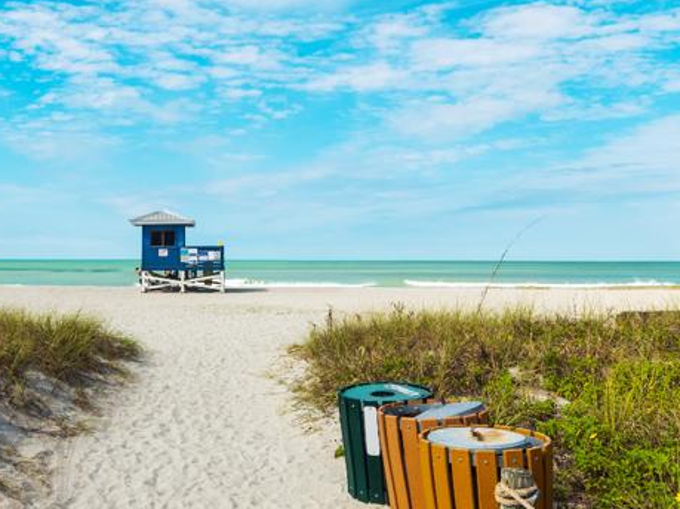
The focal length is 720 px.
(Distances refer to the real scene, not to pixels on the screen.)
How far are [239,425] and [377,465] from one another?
9.01 ft

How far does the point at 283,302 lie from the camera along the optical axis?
2311 centimetres

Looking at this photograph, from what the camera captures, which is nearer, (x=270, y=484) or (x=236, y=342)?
(x=270, y=484)

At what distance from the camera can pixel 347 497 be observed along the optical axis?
6912 millimetres

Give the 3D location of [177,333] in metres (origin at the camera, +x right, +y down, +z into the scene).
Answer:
(-3.60, 1.74, 15.21)

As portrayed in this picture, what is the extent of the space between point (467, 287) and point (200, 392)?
32.1 metres

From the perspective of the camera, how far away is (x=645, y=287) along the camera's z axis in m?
37.2

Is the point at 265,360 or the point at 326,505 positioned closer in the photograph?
the point at 326,505

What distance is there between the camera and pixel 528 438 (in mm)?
5271

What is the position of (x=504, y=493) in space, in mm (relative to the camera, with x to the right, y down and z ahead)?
(908, 1418, 4630)

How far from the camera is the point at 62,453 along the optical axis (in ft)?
24.1

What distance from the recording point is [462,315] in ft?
42.7

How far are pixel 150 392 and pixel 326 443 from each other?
10.2 ft

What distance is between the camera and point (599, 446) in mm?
6791

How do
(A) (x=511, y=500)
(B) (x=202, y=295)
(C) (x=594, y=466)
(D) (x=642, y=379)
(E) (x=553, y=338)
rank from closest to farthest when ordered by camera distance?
(A) (x=511, y=500)
(C) (x=594, y=466)
(D) (x=642, y=379)
(E) (x=553, y=338)
(B) (x=202, y=295)

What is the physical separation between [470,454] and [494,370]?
501 centimetres

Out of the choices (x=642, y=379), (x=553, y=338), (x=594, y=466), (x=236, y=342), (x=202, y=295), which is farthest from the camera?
(x=202, y=295)

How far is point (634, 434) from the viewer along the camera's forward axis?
7.06 metres

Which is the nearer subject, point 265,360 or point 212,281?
point 265,360

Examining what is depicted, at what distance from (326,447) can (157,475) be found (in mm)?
1960

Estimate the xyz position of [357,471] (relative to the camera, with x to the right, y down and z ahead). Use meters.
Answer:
(0.09, 1.96, 6.74)

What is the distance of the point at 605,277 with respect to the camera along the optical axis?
248 feet

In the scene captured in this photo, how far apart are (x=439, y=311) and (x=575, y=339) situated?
8.36 feet
